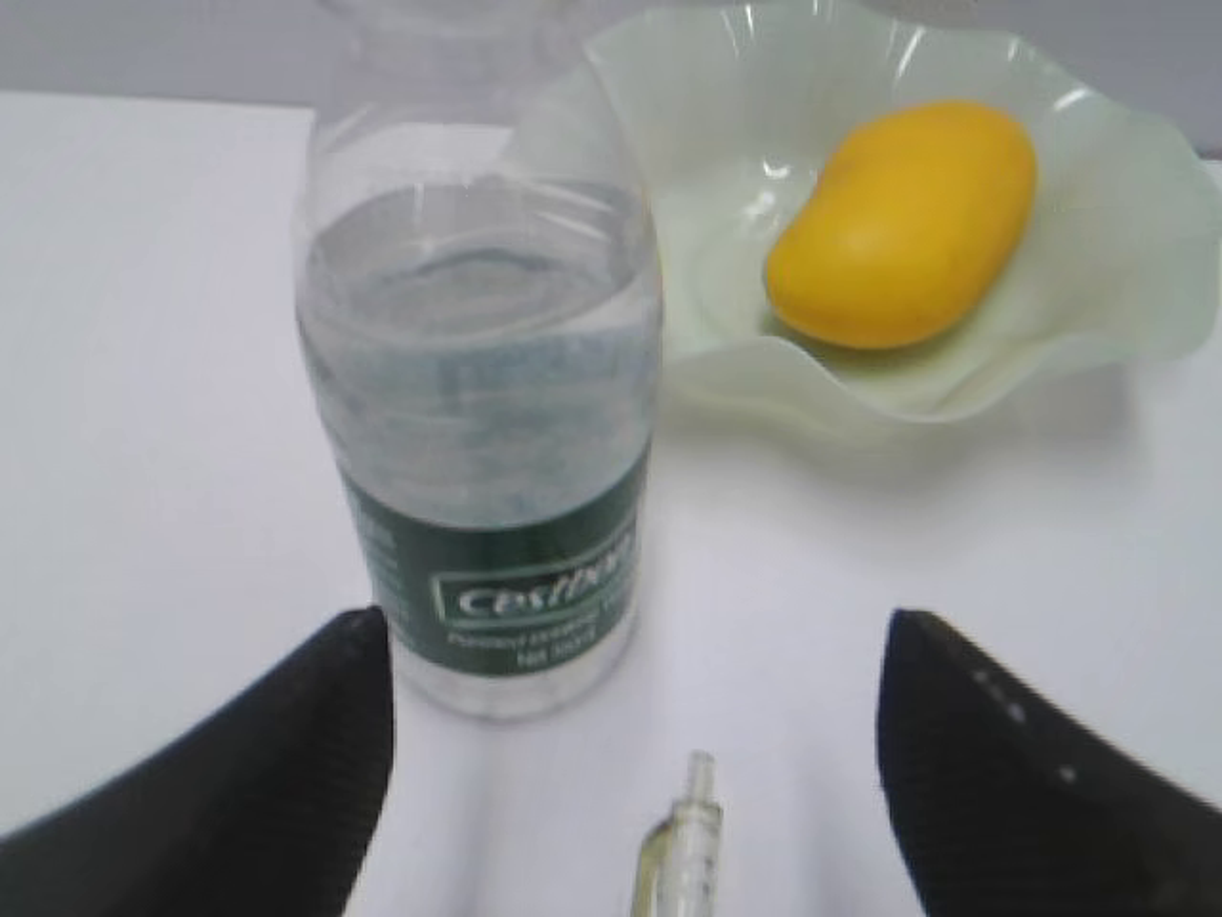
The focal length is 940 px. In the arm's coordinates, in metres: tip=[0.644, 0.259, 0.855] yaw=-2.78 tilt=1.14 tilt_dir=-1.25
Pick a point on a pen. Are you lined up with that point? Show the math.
Pen: at (673, 862)
Spot straight below the gripper: (588, 902)
Gap right in the image ≈ 0.016 m
Gap up in the image ≈ 0.006 m
Image right, in the arm's axes = (cos(yaw), sin(yaw)) = (cos(-2.78), sin(-2.78)) = (-0.935, -0.354)
Image up, in the arm's axes = (-sin(yaw), cos(yaw)) = (0.354, -0.935)
Move = gap right * image right + gap up * image up = 0.016 * (-0.935, -0.354) + 0.006 * (0.354, -0.935) = (-0.013, -0.011) m
Target = tip + move = (0.644, 0.259) + (-0.013, -0.011) = (0.631, 0.248) m
Distance to move = sqrt((-0.013)^2 + (-0.011)^2) = 0.017 m
Lined up (within 0.02 m)? 0.017 < 0.02, so yes
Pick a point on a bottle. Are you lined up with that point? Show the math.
Bottle: at (476, 421)
Spot straight below the gripper: (588, 902)
Gap right in the image ≈ -0.023 m
Gap up in the image ≈ 0.034 m
Image right, in the arm's axes = (cos(yaw), sin(yaw)) = (cos(-2.78), sin(-2.78)) = (-0.935, -0.354)
Image up, in the arm's axes = (-sin(yaw), cos(yaw)) = (0.354, -0.935)
Move = gap right * image right + gap up * image up = -0.023 * (-0.935, -0.354) + 0.034 * (0.354, -0.935) = (0.034, -0.024) m
Target = tip + move = (0.644, 0.259) + (0.034, -0.024) = (0.678, 0.235) m
Distance to move = sqrt(0.034^2 + (-0.024)^2) = 0.042 m
Lined up (within 0.02 m)? 0.042 >= 0.02, so no
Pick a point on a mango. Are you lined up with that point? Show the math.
Mango: at (900, 226)
Spot straight below the gripper: (588, 902)
Gap right in the image ≈ 0.081 m
Gap up in the image ≈ 0.164 m
Image right, in the arm's axes = (cos(yaw), sin(yaw)) = (cos(-2.78), sin(-2.78)) = (-0.935, -0.354)
Image up, in the arm's axes = (-sin(yaw), cos(yaw)) = (0.354, -0.935)
Move = gap right * image right + gap up * image up = 0.081 * (-0.935, -0.354) + 0.164 * (0.354, -0.935) = (-0.018, -0.182) m
Target = tip + move = (0.644, 0.259) + (-0.018, -0.182) = (0.626, 0.077) m
Distance to move = sqrt((-0.018)^2 + (-0.182)^2) = 0.183 m
Lined up (within 0.02 m)? 0.183 >= 0.02, so no
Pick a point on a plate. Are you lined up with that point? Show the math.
Plate: at (1129, 266)
Spot straight below the gripper: (588, 902)
Gap right in the image ≈ 0.151 m
Gap up in the image ≈ 0.165 m
Image right, in the arm's axes = (cos(yaw), sin(yaw)) = (cos(-2.78), sin(-2.78)) = (-0.935, -0.354)
Image up, in the arm's axes = (-sin(yaw), cos(yaw)) = (0.354, -0.935)
Move = gap right * image right + gap up * image up = 0.151 * (-0.935, -0.354) + 0.165 * (0.354, -0.935) = (-0.083, -0.208) m
Target = tip + move = (0.644, 0.259) + (-0.083, -0.208) = (0.561, 0.051) m
Distance to move = sqrt((-0.083)^2 + (-0.208)^2) = 0.224 m
Lined up (within 0.02 m)? 0.224 >= 0.02, so no
